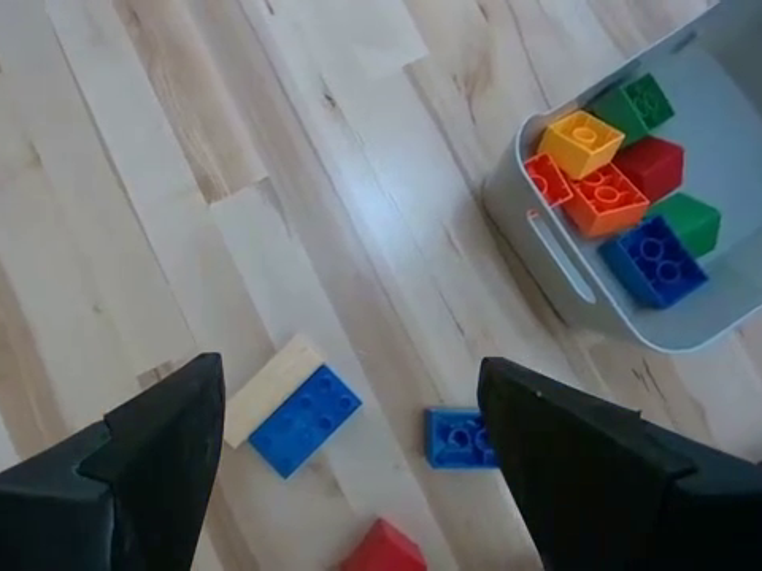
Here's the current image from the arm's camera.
- What's the left-right and up-down distance between where the gripper is pointing and the blue block at (459, 436), in metres? A rough figure will do.
- 0.08 m to the right, 0.13 m down
- Could you tell me the side and height adjustment to line the gripper up with the tan-and-blue block at (292, 416), in metres? A rough figure will do.
- 0.02 m to the left, 0.12 m down
- Could you tell me how far to the left or right the red block at (383, 546) is from the fingers, in metres? A rough figure will do.
- 0.03 m to the right
